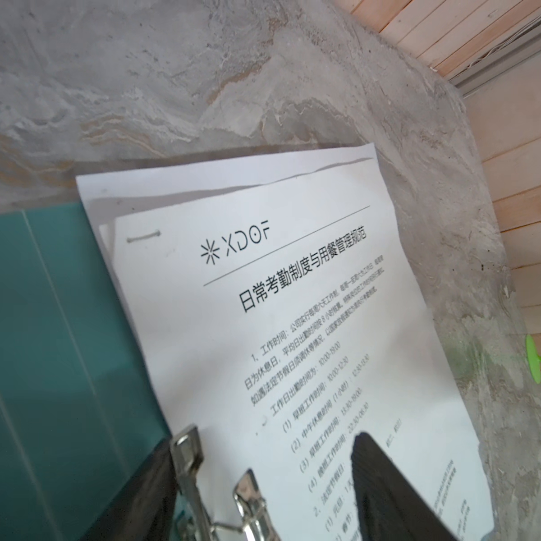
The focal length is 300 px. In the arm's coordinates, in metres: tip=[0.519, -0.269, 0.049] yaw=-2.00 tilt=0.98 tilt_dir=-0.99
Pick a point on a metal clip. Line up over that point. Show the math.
Metal clip: pixel (250, 504)
Going straight down, the gripper lands at: (214, 441)
Offset right in the picture ~ 0.017 m
Offset up in the picture ~ -0.023 m
Picture right, in the arm's axes = (cos(yaw), sin(yaw)) = (cos(-2.00), sin(-2.00)) = (-0.416, -0.909)
Picture up, in the arm's axes = (-sin(yaw), cos(yaw)) = (0.909, -0.416)
Move = offset right * picture right + offset up * picture up = 0.017 * (-0.416, -0.909) + (-0.023) * (0.909, -0.416) = (-0.028, -0.006) m
New position = tip + move = (0.519, -0.269) + (-0.028, -0.006) = (0.491, -0.275) m
Length of the move = sqrt((-0.028)**2 + (-0.006)**2) = 0.029 m
Lined up already (within 0.02 m)? 0.029 >= 0.02, so no
